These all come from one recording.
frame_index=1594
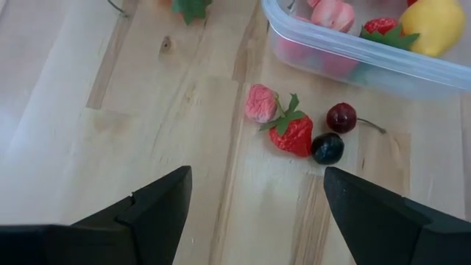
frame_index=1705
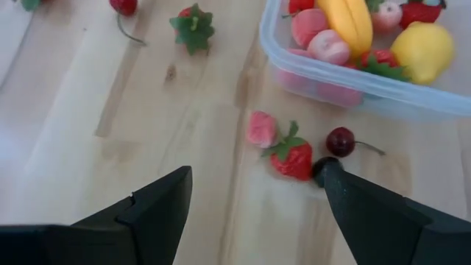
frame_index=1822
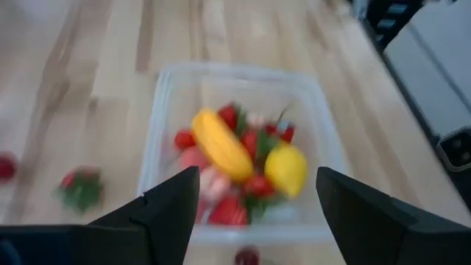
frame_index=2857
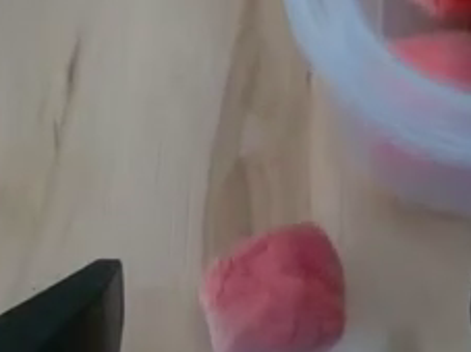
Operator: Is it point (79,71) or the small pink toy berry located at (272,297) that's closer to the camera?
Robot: the small pink toy berry located at (272,297)
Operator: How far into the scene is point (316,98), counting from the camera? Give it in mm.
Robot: around 158 mm
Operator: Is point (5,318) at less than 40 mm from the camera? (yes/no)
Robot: no
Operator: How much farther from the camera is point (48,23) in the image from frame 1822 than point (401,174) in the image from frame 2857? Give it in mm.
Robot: 185 mm
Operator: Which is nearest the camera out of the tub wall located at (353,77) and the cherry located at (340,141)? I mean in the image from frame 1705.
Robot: the tub wall
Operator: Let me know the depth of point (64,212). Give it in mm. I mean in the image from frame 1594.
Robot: around 169 mm
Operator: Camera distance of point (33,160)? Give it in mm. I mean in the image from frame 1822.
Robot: around 232 mm
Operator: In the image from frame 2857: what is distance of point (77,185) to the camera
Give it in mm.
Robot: around 148 mm
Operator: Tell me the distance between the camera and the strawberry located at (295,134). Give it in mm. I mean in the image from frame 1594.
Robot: around 164 mm
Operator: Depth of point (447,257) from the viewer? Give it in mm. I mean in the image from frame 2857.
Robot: around 143 mm
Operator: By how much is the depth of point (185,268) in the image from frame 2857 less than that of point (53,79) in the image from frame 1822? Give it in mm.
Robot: 141 mm
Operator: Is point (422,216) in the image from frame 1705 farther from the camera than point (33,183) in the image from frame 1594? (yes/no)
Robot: no
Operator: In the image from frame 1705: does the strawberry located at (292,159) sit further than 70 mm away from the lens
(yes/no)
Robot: yes
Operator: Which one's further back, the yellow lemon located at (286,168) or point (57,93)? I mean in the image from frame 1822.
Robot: point (57,93)
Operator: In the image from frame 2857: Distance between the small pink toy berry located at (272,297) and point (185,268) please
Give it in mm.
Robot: around 30 mm
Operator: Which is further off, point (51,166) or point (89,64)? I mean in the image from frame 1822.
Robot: point (89,64)
